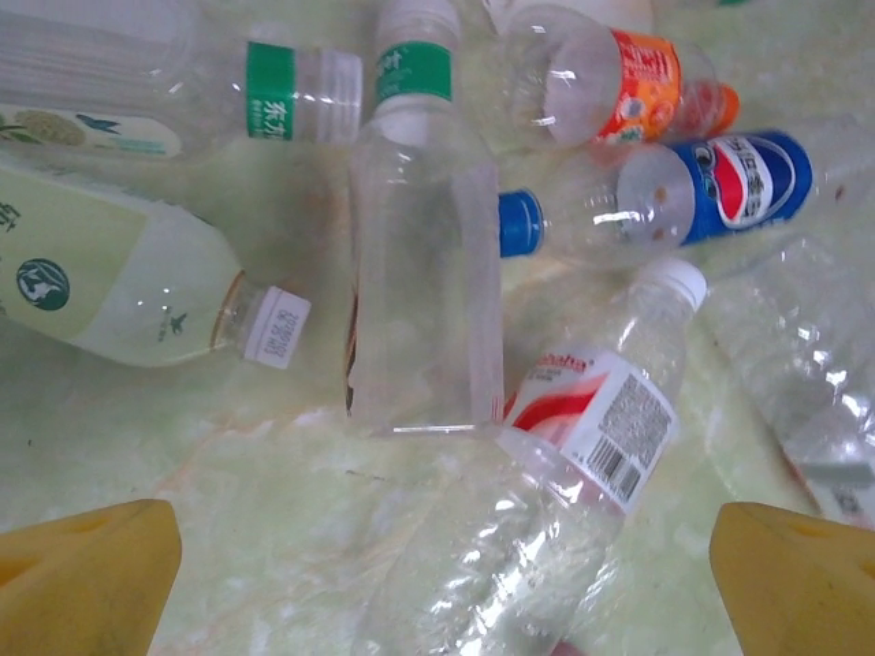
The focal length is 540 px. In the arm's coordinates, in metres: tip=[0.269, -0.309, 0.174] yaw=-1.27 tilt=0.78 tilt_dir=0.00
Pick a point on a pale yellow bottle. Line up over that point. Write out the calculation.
Pale yellow bottle: pixel (123, 276)
Spot straight below the gripper: (346, 468)
Offset right in the picture ≈ -0.082 m
Offset up in the picture ≈ 0.062 m
Picture right, in the arm's axes = (cos(yaw), sin(yaw)) = (cos(-1.27), sin(-1.27)) = (0.296, -0.955)
Picture up, in the arm's axes = (-sin(yaw), cos(yaw)) = (0.955, 0.296)
Move = offset right × picture right + offset up × picture up = -0.082 × (0.296, -0.955) + 0.062 × (0.955, 0.296) = (0.035, 0.097) m
New position = tip + move = (0.269, -0.309) + (0.035, 0.097) = (0.304, -0.212) m
Length of the move = √(0.035² + 0.097²) = 0.103 m
Lined up to begin with (within 0.02 m)? 0.103 ≥ 0.02, so no
